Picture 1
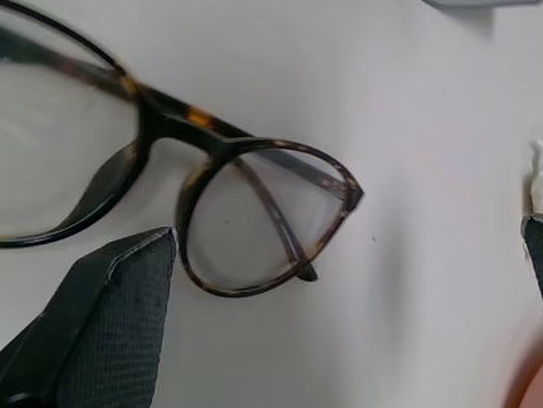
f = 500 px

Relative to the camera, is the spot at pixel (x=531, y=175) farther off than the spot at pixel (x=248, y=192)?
Yes.
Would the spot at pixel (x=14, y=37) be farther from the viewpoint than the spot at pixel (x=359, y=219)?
No.
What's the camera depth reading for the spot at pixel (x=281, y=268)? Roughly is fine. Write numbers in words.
Fifteen centimetres.
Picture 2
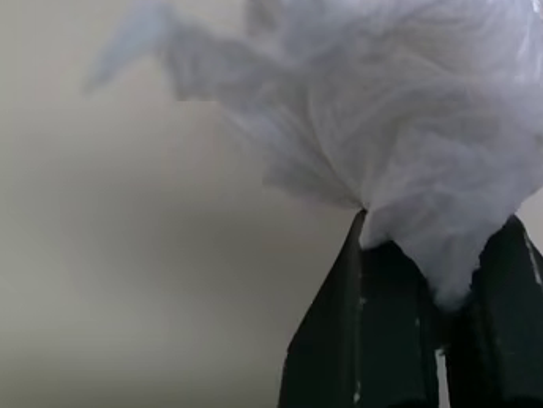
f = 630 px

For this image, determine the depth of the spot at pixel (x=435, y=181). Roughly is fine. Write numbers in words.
Seven centimetres.
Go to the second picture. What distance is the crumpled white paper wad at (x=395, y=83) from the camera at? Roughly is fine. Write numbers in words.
Seven centimetres.
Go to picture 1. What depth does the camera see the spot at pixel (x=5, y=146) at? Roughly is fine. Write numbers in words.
Eleven centimetres.
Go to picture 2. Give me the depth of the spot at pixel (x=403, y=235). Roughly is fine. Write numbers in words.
Seven centimetres.
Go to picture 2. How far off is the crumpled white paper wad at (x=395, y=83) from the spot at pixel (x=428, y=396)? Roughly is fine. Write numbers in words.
Three centimetres.
